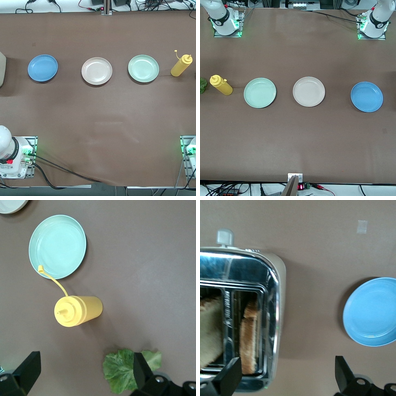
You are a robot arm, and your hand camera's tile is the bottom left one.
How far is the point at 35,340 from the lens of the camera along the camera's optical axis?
0.53 metres

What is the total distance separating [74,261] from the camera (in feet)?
1.58

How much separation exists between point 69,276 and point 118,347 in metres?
0.26

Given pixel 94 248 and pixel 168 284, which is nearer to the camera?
pixel 168 284

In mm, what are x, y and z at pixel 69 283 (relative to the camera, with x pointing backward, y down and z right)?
(-496, -47, -90)

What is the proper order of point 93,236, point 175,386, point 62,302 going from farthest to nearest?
1. point 93,236
2. point 62,302
3. point 175,386

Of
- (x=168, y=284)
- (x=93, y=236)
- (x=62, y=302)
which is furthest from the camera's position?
(x=93, y=236)

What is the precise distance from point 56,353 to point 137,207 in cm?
50.0

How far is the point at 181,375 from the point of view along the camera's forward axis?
1.305 feet

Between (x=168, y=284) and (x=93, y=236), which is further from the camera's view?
(x=93, y=236)

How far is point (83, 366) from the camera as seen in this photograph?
18.79 inches

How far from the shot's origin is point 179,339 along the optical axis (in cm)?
40.1

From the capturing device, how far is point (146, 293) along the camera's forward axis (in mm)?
428

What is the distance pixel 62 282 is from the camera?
502mm

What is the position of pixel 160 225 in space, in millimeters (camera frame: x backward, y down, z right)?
(-421, -196, 170)

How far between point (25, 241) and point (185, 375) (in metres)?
0.64

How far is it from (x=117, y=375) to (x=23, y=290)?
1.347 ft

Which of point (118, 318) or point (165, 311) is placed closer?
point (165, 311)

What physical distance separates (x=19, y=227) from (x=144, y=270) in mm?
462

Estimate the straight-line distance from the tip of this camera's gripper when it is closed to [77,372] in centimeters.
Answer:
36.5

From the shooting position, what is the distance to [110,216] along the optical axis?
463mm

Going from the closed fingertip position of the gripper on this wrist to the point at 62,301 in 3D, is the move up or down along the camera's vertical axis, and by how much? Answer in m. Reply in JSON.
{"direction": "up", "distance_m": 0.054}

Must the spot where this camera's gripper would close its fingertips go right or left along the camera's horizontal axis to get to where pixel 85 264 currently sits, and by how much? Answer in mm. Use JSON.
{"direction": "left", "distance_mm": 29}

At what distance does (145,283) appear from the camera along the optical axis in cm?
42.9

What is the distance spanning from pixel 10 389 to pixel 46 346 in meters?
0.45

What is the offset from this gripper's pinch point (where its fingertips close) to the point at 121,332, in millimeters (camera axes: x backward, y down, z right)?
(-282, 37, 76)

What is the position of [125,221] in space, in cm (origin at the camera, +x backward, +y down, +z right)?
(-45.0, -21.9, 7.8)
